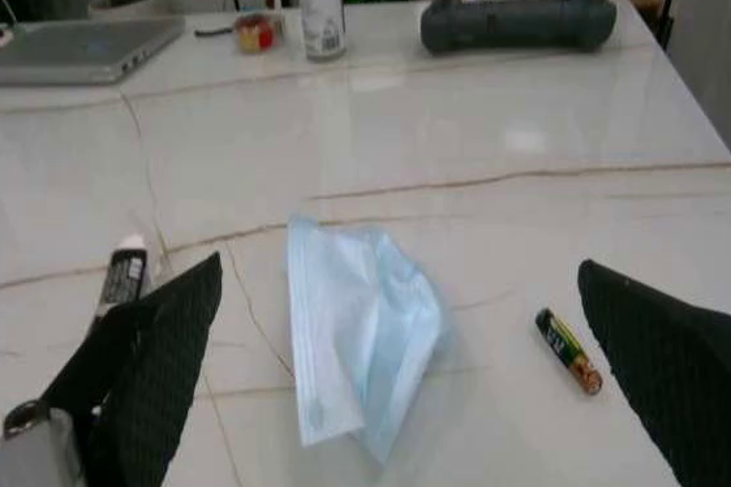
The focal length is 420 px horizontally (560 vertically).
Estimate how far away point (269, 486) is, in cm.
20.7
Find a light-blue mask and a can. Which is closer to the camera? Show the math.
Light-blue mask: pixel (366, 317), depth ~ 21.0 cm
Can: pixel (329, 33), depth ~ 54.2 cm
Compare the depths: 21.0 < 54.2
Closer: light-blue mask
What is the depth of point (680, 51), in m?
1.580
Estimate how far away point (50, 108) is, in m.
0.564
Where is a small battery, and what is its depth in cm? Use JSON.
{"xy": [555, 332], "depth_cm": 23.7}
